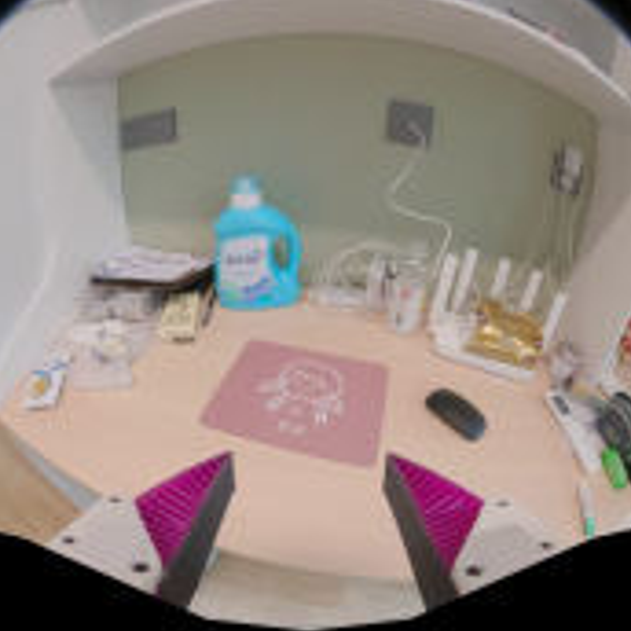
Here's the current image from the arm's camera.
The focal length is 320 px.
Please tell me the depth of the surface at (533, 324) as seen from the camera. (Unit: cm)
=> 48.9 centimetres
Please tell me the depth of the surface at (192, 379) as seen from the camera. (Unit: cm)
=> 50.3 centimetres
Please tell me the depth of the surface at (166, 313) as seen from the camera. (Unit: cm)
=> 60.5 centimetres
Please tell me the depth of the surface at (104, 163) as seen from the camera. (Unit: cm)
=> 60.3 centimetres
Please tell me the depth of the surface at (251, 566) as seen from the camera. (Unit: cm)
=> 81.7 centimetres
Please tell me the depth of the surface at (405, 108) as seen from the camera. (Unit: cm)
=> 51.2 centimetres
